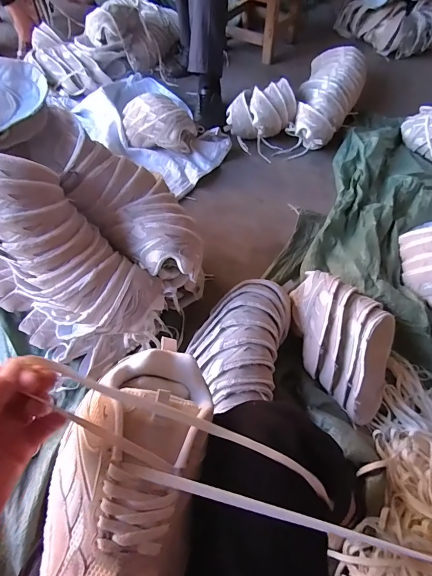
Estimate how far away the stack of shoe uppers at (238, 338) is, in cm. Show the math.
Opposite edges: (238, 284), (238, 405)
Real span ~ 23.5 cm
Span in the image = 405 - 284 = 121 px
Focal length ~ 350 px
Distance from the camera = focal length * real span / span in the image = 350 * 23.5 / 121 = 68.0 cm
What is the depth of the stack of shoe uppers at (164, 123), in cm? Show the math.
Opposite edges: (122, 124), (195, 124)
Real span ~ 24.0 cm
Span in the image = 195 - 122 = 73 px
Distance from the camera = focal length * real span / span in the image = 350 * 24.0 / 73 = 115.1 cm
